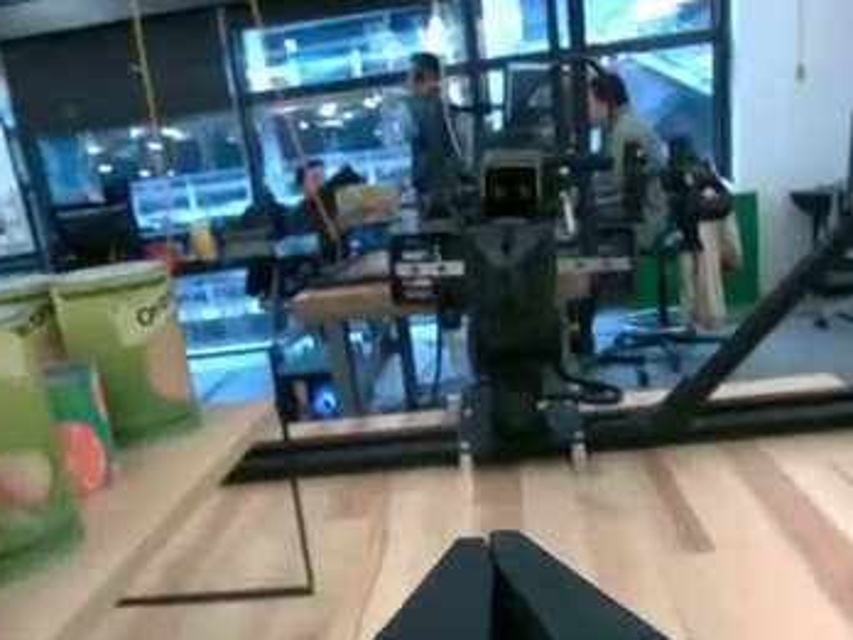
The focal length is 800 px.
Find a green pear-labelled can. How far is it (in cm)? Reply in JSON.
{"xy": [116, 302], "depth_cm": 43.2}
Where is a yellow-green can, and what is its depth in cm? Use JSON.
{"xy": [23, 288], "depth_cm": 45.1}
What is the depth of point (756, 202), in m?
4.531
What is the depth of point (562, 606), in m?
0.081
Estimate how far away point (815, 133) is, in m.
4.423
